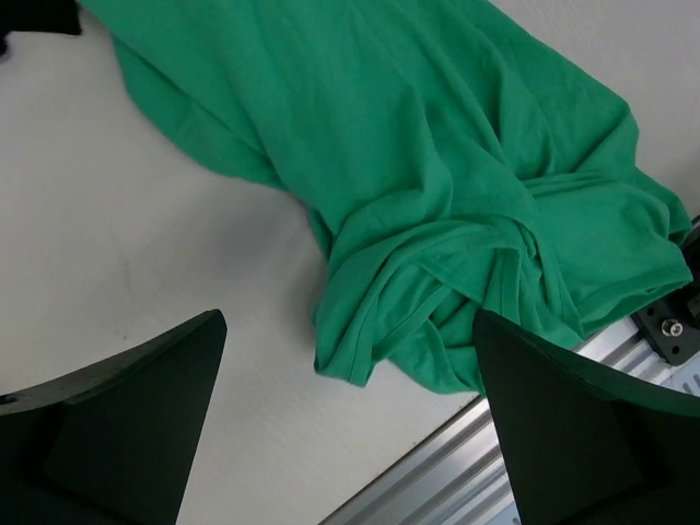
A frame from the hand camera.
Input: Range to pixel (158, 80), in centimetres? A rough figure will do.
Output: 23 cm.
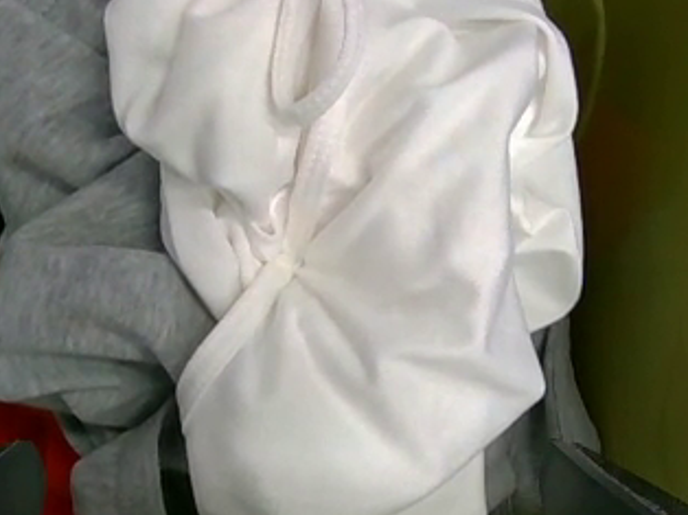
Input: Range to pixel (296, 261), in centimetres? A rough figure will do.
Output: 22 cm.
